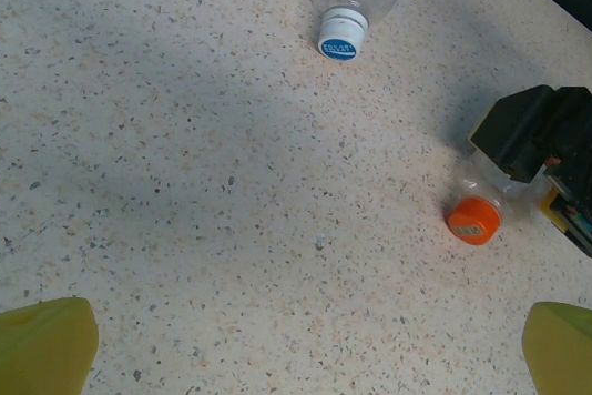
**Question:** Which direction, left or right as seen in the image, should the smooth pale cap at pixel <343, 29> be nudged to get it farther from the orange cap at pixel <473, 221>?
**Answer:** Left.

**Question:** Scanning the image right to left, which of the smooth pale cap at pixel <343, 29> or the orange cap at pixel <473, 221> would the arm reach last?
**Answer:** The smooth pale cap.

